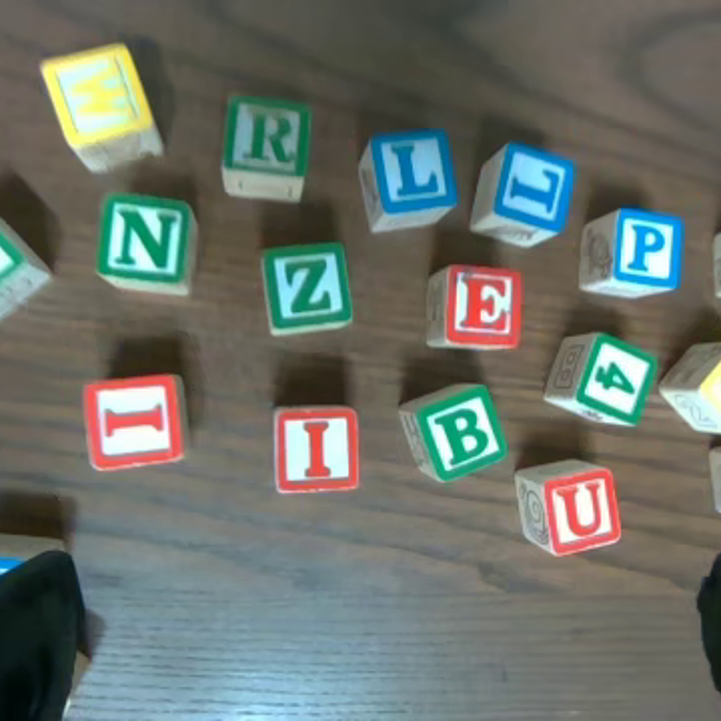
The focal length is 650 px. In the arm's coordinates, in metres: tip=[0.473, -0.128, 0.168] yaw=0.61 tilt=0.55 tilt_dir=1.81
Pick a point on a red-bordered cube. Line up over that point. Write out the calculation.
Red-bordered cube: pixel (315, 431)
Where the gripper would land: (293, 474)
Gap right in the image ≈ 0.007 m
Gap up in the image ≈ 0.016 m
Image right, in the arm's axes = (cos(yaw), sin(yaw)) = (cos(0.61), sin(0.61)) = (0.820, 0.573)
Image up, in the arm's axes = (-sin(yaw), cos(yaw)) = (-0.573, 0.820)
Move = gap right × image right + gap up × image up = 0.007 × (0.820, 0.573) + 0.016 × (-0.573, 0.820) = (-0.003, 0.017) m
Target = tip + move = (0.473, -0.128) + (-0.003, 0.017) = (0.470, -0.111) m
Distance to move = √((-0.003)² + 0.017²) = 0.017 m
Lined up before moving (within 0.02 m)? 0.017 < 0.02, so yes
